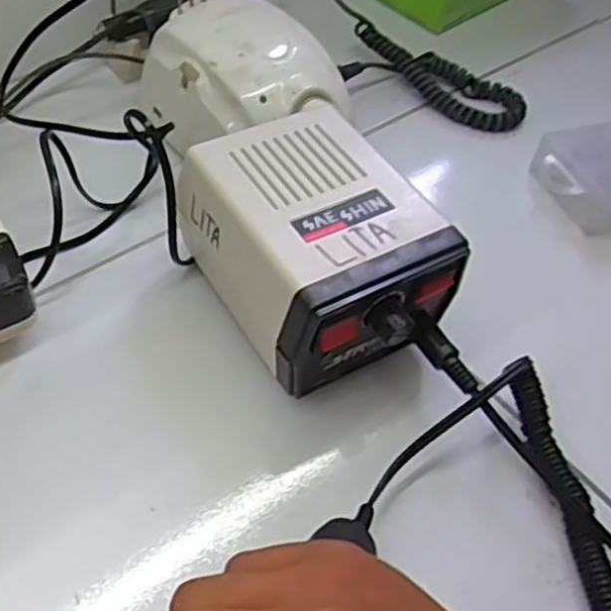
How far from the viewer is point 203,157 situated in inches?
14.68

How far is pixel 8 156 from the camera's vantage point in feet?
1.56

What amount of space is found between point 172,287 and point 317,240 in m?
0.11

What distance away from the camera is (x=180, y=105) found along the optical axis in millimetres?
467

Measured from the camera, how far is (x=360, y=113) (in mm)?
576

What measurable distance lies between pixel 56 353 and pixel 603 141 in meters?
0.39

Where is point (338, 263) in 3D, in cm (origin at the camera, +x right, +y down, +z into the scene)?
(1.5, -2.0, 34.2)

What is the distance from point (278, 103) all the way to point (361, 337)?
0.542 feet

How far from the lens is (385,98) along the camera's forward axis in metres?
0.57

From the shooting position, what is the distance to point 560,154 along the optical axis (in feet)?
1.68

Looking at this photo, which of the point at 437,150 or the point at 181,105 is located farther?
the point at 437,150

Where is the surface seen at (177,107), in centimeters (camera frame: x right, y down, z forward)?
(-8.5, -13.2, 47.1)

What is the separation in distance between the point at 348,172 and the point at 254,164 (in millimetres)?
49

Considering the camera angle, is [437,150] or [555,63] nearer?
[437,150]

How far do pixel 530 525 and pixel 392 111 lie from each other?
32.2cm

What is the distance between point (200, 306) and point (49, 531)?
14.5 centimetres

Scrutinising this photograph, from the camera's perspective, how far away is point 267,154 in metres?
0.38

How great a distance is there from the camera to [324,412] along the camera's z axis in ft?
1.28

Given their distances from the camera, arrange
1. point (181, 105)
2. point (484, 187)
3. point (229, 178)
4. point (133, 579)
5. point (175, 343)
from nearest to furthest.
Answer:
1. point (133, 579)
2. point (229, 178)
3. point (175, 343)
4. point (181, 105)
5. point (484, 187)

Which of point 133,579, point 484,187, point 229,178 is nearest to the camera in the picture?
point 133,579

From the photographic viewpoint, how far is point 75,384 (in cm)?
38.2

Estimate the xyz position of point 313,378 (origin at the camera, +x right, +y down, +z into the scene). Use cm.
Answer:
(0.3, 3.7, 37.4)

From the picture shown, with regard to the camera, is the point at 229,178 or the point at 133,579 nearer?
the point at 133,579
